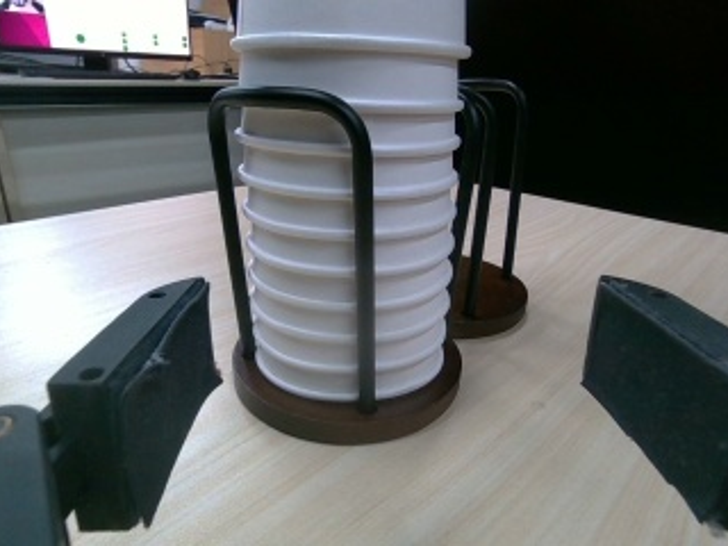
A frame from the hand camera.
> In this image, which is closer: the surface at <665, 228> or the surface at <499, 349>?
the surface at <499, 349>
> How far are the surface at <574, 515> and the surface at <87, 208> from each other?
roughly 62.0 in
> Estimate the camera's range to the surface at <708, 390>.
roughly 2.4 in
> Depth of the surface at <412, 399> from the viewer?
roughly 8.0 in
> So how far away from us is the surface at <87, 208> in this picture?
roughly 56.6 in
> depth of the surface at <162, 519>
roughly 6.2 in
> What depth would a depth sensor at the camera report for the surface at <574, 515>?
roughly 6.6 in
